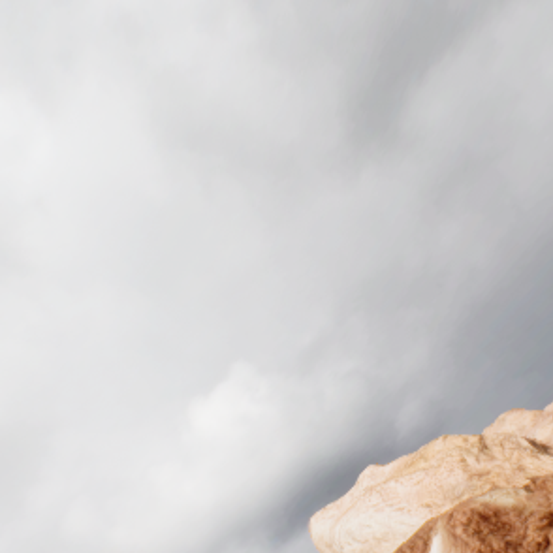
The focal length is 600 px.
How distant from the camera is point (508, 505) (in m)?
23.7

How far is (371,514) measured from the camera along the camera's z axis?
34.4 m

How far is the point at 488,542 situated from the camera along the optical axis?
2173cm

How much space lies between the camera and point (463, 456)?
33782 millimetres

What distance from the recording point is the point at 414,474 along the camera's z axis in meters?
35.4

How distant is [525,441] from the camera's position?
34223 millimetres
